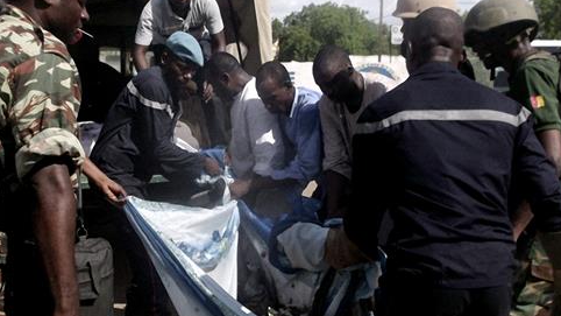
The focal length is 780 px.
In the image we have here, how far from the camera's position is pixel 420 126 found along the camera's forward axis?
2.55 meters

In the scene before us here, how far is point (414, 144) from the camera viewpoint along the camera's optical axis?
2.55 metres

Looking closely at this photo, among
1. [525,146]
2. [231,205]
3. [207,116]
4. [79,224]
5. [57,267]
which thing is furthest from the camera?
[207,116]

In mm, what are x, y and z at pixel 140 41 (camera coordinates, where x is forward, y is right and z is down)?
(6234, -1130, -938)

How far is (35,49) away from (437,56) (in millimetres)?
1384

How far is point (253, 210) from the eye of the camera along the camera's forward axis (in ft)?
16.0

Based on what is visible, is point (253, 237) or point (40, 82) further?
point (253, 237)

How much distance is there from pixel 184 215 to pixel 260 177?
22.2 inches

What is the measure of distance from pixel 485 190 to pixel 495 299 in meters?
0.36

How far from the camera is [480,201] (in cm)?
260

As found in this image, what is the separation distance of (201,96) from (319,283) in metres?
2.94

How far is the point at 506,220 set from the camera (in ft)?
8.76

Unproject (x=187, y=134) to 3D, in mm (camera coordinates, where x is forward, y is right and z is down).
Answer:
(5508, -657, -165)

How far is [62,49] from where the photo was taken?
2088mm

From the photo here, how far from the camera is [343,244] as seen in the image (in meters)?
2.84

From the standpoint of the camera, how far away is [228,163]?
5216 mm

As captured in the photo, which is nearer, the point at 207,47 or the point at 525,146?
the point at 525,146

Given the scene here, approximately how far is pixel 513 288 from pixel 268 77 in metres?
1.98

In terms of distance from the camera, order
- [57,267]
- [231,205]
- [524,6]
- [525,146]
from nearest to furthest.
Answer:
[57,267] < [525,146] < [524,6] < [231,205]

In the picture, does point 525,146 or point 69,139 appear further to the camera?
point 525,146

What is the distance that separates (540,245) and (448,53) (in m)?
1.17

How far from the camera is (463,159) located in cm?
256

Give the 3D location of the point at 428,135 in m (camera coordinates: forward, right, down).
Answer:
(2.55, 0.48, -0.07)
